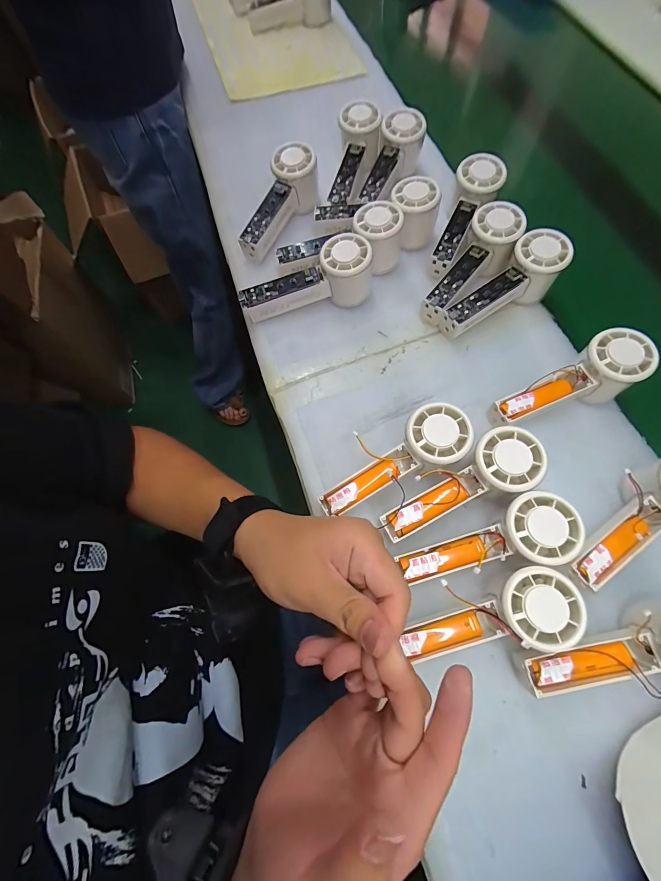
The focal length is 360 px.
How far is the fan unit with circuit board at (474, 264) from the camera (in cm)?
42.5
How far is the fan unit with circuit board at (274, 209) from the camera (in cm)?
46.9
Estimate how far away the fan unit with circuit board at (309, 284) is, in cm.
41.7
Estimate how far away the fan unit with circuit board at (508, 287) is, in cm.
41.4
